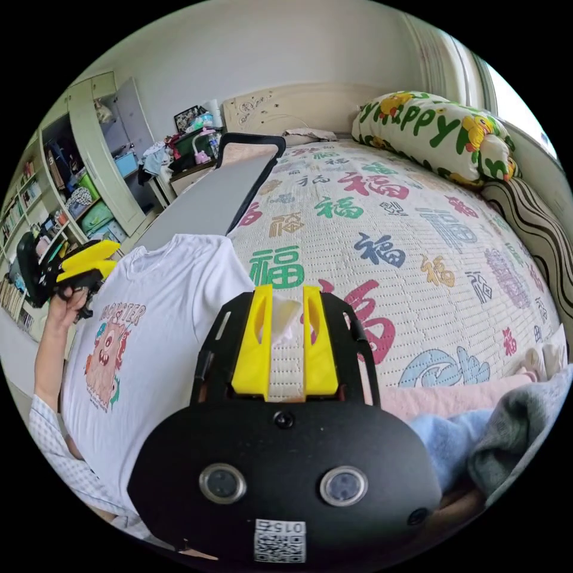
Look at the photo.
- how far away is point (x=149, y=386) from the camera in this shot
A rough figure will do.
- around 17 cm
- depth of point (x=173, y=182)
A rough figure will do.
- around 131 cm
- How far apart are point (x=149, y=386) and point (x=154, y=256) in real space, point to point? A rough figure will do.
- around 34 cm
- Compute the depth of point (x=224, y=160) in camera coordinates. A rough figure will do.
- around 104 cm
